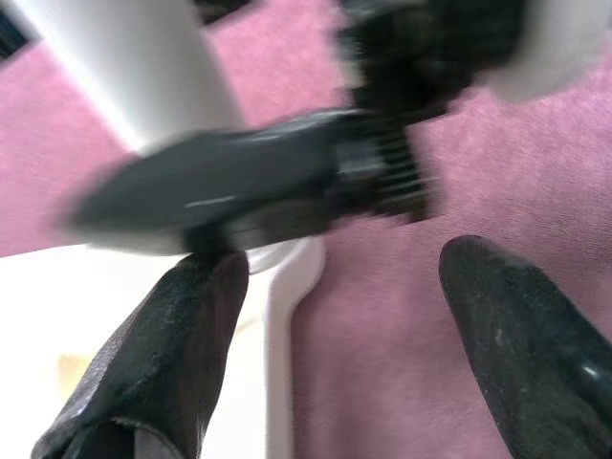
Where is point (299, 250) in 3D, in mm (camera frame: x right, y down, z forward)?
(-6, 11, 175)

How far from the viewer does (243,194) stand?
74 millimetres

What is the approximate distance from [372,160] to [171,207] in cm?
4.0

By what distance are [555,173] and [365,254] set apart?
105 millimetres

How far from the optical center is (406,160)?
7.9 centimetres

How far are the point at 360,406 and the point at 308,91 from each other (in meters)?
0.217

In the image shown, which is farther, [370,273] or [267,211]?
[370,273]

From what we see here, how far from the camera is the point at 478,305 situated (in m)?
0.079

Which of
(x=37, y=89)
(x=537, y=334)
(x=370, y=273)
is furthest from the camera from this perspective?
(x=37, y=89)

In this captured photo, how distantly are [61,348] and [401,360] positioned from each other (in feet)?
0.554

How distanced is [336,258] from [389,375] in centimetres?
6.3

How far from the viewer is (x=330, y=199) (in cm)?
7.8

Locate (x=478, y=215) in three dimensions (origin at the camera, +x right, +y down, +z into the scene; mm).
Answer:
(84, -5, 197)

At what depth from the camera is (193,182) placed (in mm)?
74

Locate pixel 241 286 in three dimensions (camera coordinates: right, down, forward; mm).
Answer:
(-18, 15, 98)

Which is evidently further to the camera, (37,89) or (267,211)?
(37,89)

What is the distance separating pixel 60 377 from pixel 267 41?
29.3 centimetres

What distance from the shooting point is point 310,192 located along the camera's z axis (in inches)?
2.96

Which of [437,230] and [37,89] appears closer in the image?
[437,230]

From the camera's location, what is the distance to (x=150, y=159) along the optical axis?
8.0 cm

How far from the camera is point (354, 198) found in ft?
0.260

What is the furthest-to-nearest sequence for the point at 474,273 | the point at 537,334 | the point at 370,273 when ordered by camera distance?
the point at 370,273 → the point at 474,273 → the point at 537,334

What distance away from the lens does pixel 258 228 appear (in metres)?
0.080
